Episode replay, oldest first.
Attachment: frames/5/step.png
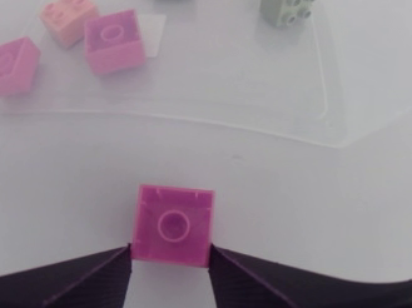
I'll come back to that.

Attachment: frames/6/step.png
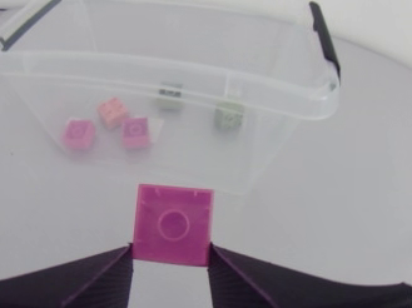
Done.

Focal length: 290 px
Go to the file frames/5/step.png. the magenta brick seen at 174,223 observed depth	110 millimetres.
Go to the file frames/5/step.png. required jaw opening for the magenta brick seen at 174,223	30 millimetres.
